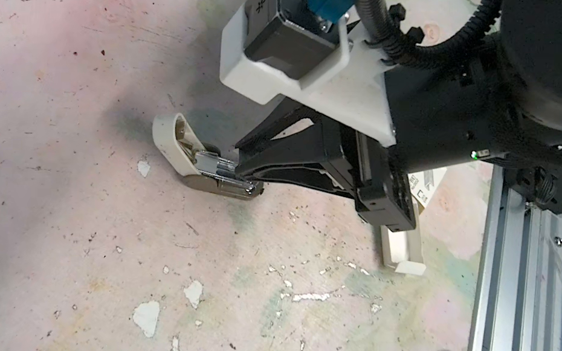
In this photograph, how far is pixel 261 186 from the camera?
1.066 feet

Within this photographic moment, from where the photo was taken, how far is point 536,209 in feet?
1.543

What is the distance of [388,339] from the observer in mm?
349

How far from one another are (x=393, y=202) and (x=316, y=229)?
148 mm

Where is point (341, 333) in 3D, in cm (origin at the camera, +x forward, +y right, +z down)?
(33.3, 4.3, 11.2)

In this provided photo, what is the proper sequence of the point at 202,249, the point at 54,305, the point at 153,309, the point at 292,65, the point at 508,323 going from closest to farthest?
the point at 292,65 → the point at 54,305 → the point at 153,309 → the point at 202,249 → the point at 508,323

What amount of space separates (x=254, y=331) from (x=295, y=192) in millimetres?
108

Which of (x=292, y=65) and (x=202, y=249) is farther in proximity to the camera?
(x=202, y=249)

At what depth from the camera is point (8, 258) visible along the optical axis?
9.75 inches

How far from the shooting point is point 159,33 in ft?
1.131

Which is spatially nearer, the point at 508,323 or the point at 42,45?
the point at 42,45

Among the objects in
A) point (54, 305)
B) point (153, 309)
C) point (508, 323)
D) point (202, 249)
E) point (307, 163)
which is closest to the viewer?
point (307, 163)

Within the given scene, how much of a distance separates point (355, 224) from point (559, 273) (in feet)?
0.759

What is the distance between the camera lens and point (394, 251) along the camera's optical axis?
36.5 centimetres

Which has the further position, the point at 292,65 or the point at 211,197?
the point at 211,197

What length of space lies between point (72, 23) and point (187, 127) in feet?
0.479

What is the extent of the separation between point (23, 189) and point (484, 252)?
40.5cm

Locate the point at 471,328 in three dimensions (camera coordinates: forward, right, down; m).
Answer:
(0.387, 0.160, 0.121)

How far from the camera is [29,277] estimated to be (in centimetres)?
25.0

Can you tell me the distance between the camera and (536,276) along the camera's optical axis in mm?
438

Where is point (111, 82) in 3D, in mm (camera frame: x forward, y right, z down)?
(313, -140, -70)

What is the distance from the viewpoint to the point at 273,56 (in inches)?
6.31

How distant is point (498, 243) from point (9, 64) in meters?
0.464
